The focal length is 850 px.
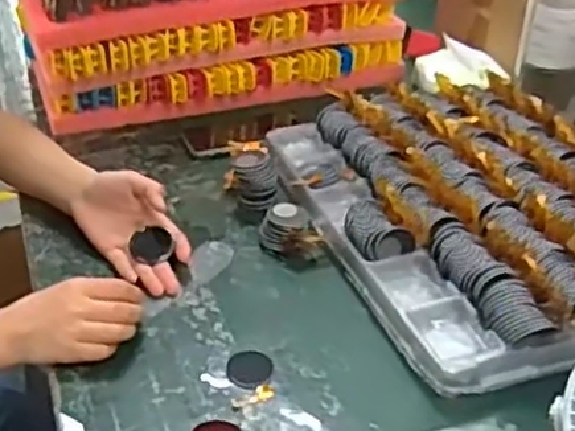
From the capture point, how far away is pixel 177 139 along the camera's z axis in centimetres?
110.6

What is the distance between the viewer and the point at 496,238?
789mm

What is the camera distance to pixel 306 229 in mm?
879

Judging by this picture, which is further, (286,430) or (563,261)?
(563,261)

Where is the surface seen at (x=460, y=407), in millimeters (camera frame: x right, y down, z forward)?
(138, 155, 702)

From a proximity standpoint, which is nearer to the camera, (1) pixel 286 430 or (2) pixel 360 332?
(1) pixel 286 430

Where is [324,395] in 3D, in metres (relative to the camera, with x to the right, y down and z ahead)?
(0.029, 0.149, 0.708)

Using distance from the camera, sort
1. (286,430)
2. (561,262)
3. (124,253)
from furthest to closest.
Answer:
(124,253), (561,262), (286,430)

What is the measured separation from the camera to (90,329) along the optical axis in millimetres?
717

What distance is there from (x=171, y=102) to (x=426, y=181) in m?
0.41

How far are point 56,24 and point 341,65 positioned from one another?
396mm

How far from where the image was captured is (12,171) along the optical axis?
0.96 metres

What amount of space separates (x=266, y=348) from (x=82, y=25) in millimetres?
501

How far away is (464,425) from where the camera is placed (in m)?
0.69

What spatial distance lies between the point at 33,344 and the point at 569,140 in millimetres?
607

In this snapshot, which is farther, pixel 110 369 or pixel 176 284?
pixel 176 284

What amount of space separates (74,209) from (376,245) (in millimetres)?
322

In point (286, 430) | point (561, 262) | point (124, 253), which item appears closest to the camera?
point (286, 430)

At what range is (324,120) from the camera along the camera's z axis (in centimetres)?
103.8

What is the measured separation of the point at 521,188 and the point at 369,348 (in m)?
0.24

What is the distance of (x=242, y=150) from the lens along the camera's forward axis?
95.6 cm

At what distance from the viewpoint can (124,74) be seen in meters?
1.07

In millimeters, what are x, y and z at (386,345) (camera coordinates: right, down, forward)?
(85, 113, 751)
